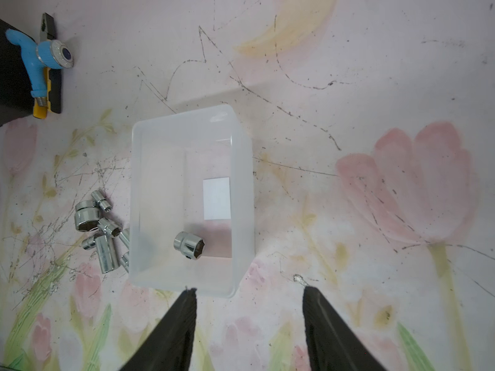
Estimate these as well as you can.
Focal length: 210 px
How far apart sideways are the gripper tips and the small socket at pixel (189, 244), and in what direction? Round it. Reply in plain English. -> The sideways correction needed to align the end effector with the small socket at pixel (189, 244) is 7 centimetres left.
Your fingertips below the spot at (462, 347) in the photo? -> No.
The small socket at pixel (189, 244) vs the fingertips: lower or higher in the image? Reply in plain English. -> The small socket at pixel (189, 244) is higher in the image.
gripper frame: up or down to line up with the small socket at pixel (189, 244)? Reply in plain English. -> In the gripper's frame, pointing straight at the small socket at pixel (189, 244) requires the gripper to move down.
